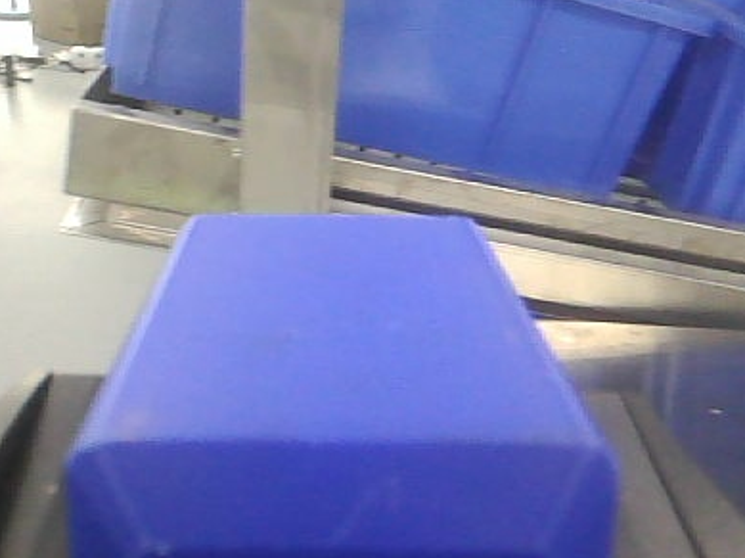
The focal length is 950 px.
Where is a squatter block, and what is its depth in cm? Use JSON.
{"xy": [330, 401], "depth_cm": 8.0}
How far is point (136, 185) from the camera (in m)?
0.684
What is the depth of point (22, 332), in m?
1.997
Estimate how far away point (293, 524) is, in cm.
7.2
